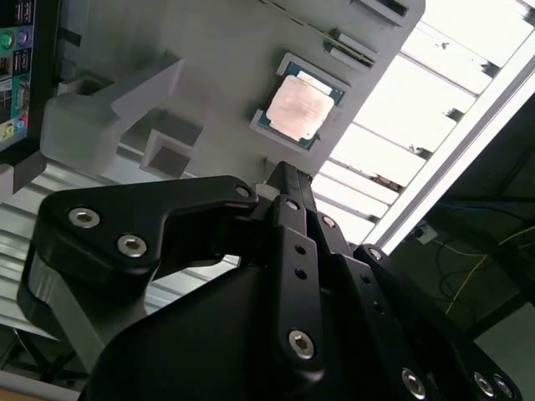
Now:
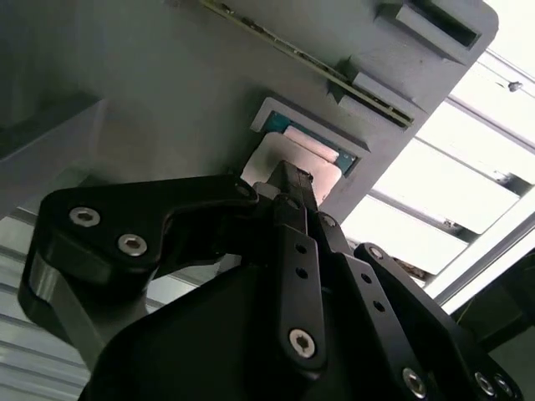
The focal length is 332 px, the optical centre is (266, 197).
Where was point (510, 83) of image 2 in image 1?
[442, 44]
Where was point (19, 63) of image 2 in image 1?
[130, 36]
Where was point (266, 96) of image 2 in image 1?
[286, 52]
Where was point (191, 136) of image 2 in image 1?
[236, 82]
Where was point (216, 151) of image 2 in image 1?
[252, 92]
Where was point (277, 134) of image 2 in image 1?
[293, 76]
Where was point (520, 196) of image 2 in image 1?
[457, 122]
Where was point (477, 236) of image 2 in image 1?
[432, 153]
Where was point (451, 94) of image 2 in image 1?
[404, 50]
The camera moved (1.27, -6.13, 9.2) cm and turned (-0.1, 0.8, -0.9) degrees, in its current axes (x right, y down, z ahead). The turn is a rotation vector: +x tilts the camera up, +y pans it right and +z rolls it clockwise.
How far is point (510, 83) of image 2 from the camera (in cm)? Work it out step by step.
Same point in image 1: (442, 44)
Lens distortion: small
Corrected for the turn = (442, 44) rotated by (0.1, -0.8, 0.9) degrees = (439, 47)
Parallax in x = 439 - 510 = -71 px
Pixels from centre = 439 - 266 = 173 px
Depth = (focal length * move right - pixels from centre * move ahead) / parallax = (332 * 1.27 - 173 * 9.2) / (-71) = (421.64 - 1591.6) / (-71) = -1169.96 / (-71) = 16.5 cm
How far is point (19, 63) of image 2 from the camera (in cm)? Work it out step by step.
Same point in image 1: (130, 36)
Lens distortion: small
Corrected for the turn = (130, 36) rotated by (0.1, -0.8, 0.9) degrees = (127, 32)
Parallax in x = 127 - 19 = 108 px
Pixels from centre = 127 - 266 = -139 px
Depth = (focal length * move right - pixels from centre * move ahead) / parallax = (332 * 1.27 - (-139) * 9.2) / 108 = (421.64 - (-1278.8)) / 108 = 1700.44 / 108 = 15.7 cm
